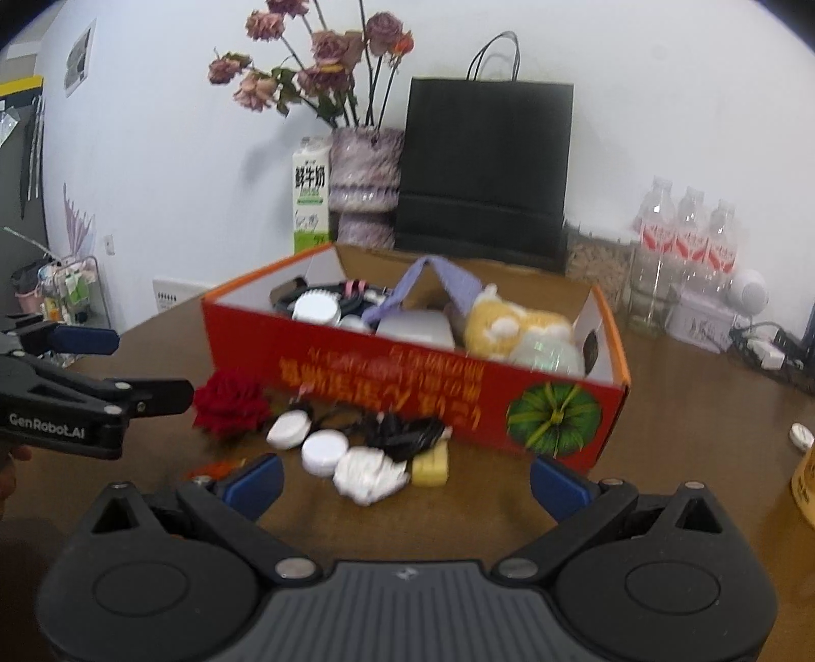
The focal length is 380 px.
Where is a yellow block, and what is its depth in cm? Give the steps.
Location: (431, 469)
Edges: (412, 464), (448, 463)
Apparent size = sqrt((448 - 412)^2 + (464 - 463)^2) = 36 px
True size ≈ 2.1 cm
Distance = focal length * true size / apparent size = 380 * 2.1 / 36 = 22.2 cm
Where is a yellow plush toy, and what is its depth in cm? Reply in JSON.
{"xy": [505, 326], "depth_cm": 30.5}
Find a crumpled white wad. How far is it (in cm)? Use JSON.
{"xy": [367, 476], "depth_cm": 20.2}
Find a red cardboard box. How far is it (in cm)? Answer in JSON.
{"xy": [367, 377], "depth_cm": 25.3}
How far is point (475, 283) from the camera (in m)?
0.382
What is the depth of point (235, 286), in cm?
31.7
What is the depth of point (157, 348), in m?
0.358
